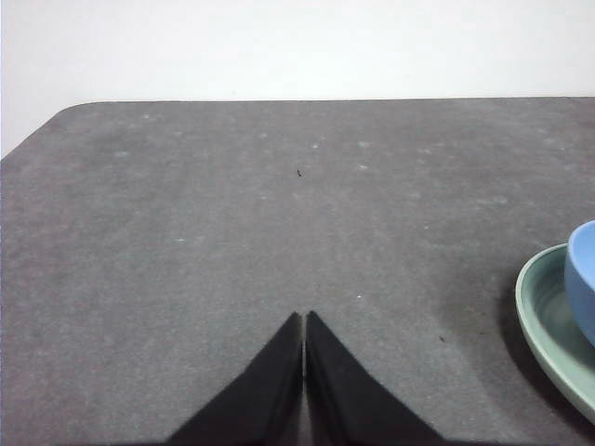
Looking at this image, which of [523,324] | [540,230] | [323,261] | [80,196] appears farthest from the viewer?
[80,196]

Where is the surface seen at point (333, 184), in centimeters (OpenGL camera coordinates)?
(3.1, 4.2, -45.3)

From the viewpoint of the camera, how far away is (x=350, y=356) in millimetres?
93

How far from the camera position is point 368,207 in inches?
16.22

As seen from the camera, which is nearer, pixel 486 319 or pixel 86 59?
pixel 486 319

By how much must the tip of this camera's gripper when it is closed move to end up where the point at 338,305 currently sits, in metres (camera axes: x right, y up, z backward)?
(0.023, -0.028, -0.173)

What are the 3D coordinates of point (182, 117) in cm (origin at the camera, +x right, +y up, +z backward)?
(-17.9, 15.6, -62.1)

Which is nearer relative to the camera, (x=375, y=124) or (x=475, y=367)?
(x=475, y=367)

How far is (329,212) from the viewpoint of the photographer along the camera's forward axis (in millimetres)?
403

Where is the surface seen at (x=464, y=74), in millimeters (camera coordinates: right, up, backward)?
(268, 250, -712)

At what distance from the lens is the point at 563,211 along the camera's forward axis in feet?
1.36

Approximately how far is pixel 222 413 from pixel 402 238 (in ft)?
1.02

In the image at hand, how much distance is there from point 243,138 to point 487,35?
1.441ft

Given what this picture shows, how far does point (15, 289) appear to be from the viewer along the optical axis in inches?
11.97

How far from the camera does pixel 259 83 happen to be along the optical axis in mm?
681

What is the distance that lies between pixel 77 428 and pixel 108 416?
0.049 feet

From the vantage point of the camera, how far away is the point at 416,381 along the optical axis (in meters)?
0.24

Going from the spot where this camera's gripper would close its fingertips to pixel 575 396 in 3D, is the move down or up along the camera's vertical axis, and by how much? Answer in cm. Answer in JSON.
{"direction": "down", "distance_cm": 5.6}

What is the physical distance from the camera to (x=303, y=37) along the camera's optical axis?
0.65 metres

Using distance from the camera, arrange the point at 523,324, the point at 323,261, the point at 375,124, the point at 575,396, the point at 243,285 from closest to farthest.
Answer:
the point at 575,396
the point at 523,324
the point at 243,285
the point at 323,261
the point at 375,124

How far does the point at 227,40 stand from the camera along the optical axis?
64.2 centimetres

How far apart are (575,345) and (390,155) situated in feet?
1.01

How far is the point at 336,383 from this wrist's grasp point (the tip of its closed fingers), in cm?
4.1

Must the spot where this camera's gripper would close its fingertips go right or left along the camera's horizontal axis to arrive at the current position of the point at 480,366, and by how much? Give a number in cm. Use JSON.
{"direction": "right", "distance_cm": 10.4}

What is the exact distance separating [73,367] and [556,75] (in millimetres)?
820

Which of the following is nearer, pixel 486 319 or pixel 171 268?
pixel 486 319

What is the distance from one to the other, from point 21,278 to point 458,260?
33.6 cm
